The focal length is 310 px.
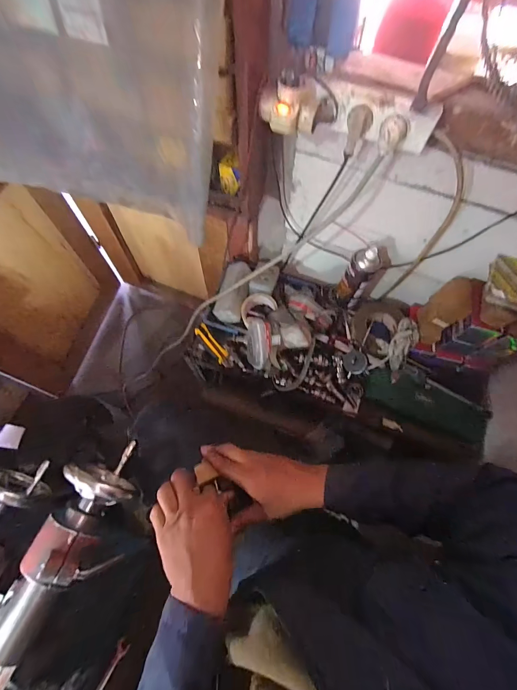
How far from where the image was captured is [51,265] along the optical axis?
103.6 centimetres

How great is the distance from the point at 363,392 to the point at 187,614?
1.844 feet

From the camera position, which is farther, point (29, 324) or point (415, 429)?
point (29, 324)

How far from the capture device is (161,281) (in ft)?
4.420

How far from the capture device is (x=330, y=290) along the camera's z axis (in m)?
0.837

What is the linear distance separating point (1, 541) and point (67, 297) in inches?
33.19

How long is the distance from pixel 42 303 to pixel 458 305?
4.057 feet

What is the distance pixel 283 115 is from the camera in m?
0.455

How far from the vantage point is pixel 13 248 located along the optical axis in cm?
88.7

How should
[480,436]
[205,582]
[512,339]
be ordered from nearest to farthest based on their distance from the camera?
[205,582]
[512,339]
[480,436]

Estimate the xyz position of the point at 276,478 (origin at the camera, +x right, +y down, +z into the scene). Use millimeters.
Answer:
(25, 184, 424)

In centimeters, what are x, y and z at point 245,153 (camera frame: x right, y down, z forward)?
(-2.2, -32.4, 51.9)

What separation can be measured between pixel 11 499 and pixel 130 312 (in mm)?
1015

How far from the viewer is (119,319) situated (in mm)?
1395

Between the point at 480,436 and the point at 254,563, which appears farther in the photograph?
the point at 480,436

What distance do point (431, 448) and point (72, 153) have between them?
0.997 m

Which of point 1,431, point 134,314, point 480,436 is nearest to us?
point 480,436

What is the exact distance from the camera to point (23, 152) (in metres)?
0.629

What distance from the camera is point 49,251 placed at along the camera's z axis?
1.014 m

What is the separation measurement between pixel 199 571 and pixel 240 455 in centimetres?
14.8

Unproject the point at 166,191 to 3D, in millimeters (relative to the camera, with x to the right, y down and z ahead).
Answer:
(-169, -282, 566)

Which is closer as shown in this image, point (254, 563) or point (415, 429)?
point (254, 563)

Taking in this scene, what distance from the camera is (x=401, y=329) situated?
2.384 ft
